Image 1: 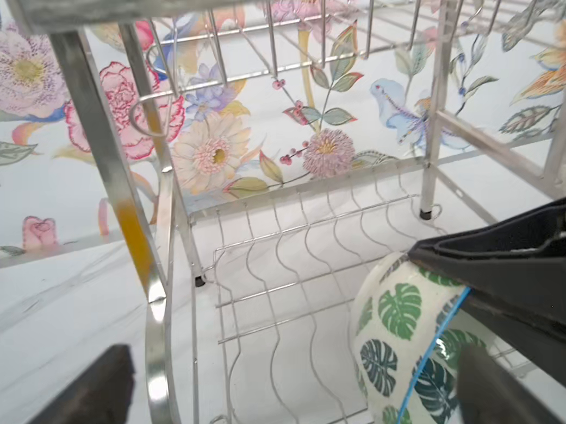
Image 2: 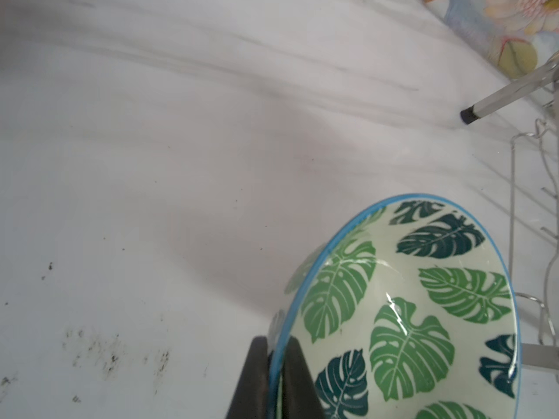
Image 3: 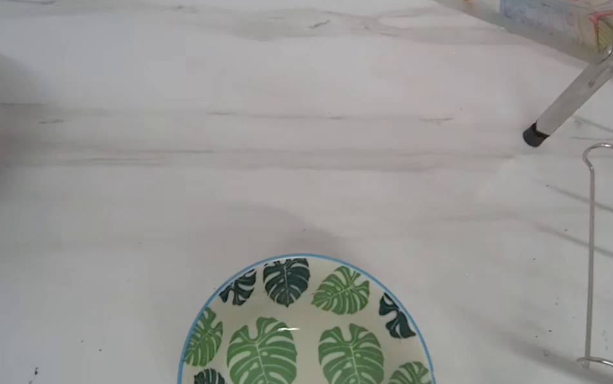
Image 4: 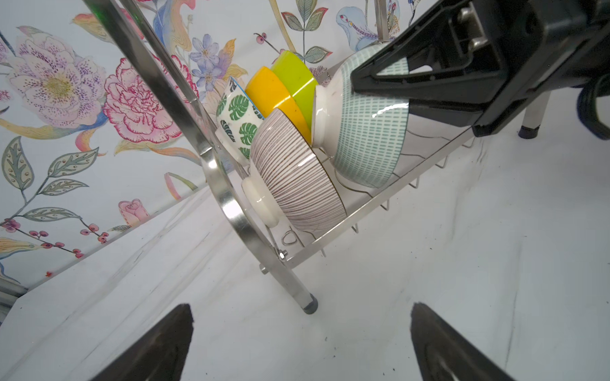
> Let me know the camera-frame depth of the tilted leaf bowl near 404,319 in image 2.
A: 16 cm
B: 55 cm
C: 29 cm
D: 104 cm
A
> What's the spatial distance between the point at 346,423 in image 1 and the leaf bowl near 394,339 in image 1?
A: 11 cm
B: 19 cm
B
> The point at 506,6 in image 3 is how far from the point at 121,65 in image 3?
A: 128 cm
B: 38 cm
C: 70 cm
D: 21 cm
B
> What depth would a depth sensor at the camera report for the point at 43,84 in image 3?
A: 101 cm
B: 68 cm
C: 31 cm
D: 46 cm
C
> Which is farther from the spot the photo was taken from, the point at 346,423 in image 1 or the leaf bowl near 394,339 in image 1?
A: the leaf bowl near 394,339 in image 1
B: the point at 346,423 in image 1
B
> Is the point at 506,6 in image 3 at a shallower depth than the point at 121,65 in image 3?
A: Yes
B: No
B
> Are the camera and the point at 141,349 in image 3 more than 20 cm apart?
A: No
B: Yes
B
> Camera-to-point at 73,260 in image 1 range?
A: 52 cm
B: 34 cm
A
